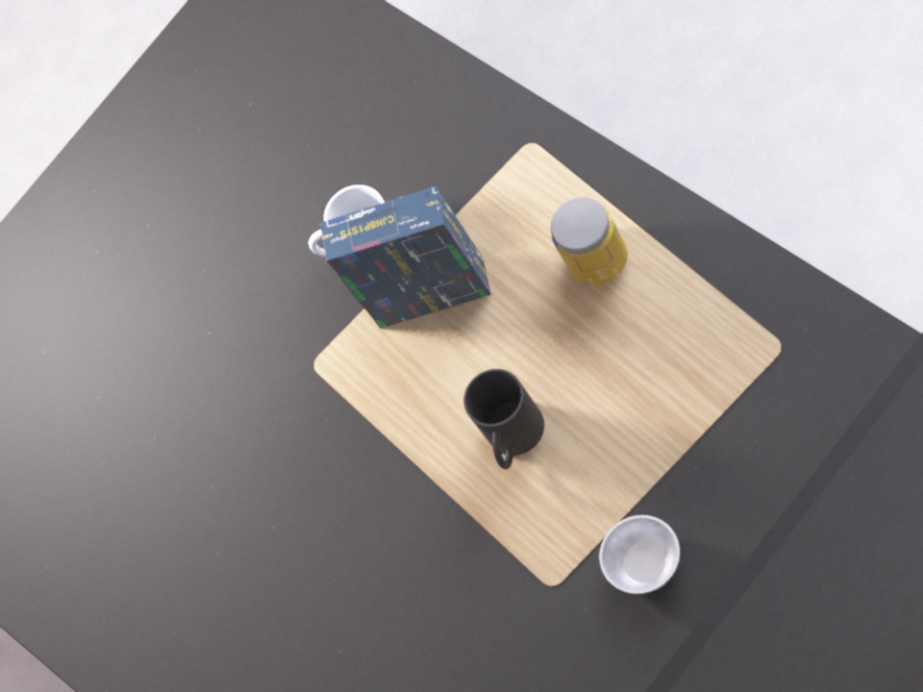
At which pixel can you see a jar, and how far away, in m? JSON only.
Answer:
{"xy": [588, 241], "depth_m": 3.215}

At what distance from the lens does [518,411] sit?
3157 millimetres

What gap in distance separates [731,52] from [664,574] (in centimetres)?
127.8

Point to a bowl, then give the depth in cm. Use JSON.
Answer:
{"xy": [639, 555], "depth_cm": 314.9}

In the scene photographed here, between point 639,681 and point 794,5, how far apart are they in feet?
4.80

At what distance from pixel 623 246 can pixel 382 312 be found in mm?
332

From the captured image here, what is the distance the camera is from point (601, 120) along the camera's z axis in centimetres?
414.9

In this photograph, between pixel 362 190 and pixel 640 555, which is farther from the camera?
pixel 362 190

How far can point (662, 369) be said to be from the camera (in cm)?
324.0

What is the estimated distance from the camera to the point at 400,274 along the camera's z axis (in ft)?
10.66

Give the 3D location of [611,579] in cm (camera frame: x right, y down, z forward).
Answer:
(18.7, 29.0, 312.3)

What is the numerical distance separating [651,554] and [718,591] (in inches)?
3.90

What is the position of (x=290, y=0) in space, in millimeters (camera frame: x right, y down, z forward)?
(-247, -499, 3630)

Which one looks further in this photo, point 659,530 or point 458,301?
point 458,301

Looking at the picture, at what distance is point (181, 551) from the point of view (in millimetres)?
3336

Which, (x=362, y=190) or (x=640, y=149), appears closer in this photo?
(x=362, y=190)

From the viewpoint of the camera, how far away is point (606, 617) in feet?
10.28

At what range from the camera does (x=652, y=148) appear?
4102mm

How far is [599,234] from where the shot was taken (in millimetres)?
3215
